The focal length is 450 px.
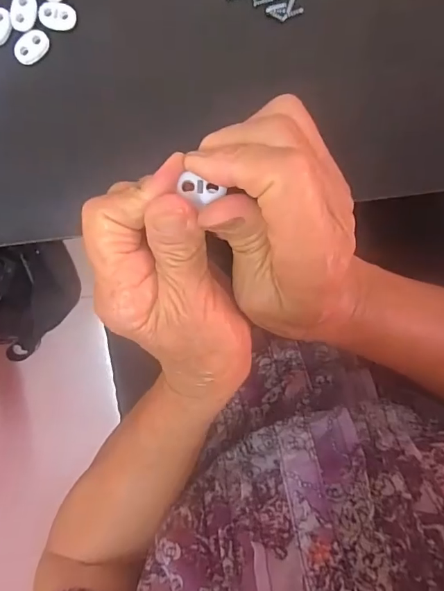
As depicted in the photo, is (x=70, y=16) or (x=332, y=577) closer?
(x=332, y=577)

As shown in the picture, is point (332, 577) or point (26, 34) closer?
point (332, 577)

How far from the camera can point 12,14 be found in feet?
0.846

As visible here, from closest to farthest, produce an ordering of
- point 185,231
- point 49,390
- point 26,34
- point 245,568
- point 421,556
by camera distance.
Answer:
point 185,231
point 421,556
point 245,568
point 26,34
point 49,390

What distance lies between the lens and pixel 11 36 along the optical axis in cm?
26.0

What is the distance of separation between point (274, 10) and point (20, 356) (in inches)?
37.85

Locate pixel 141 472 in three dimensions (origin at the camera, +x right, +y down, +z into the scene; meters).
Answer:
(-0.049, 0.106, 0.276)

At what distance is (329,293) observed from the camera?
0.183 m

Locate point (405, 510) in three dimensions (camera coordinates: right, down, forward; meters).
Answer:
(0.087, 0.103, 0.229)

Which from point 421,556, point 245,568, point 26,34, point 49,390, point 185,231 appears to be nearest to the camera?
point 185,231

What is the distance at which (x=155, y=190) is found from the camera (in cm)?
18.1

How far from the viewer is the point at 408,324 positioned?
250 millimetres

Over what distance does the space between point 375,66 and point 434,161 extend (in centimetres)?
6.8

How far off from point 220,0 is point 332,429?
27.0cm

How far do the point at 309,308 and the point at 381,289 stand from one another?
0.231 feet

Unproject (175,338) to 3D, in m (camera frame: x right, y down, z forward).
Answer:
(-0.020, 0.018, 0.194)

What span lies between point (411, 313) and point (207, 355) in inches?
4.66

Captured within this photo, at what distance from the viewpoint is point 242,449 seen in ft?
0.940

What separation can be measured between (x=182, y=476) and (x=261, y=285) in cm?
15.3

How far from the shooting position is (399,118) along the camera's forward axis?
0.906 feet

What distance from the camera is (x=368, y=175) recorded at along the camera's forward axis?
0.927ft

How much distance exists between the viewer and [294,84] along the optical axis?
274 millimetres

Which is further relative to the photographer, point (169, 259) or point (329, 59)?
point (329, 59)
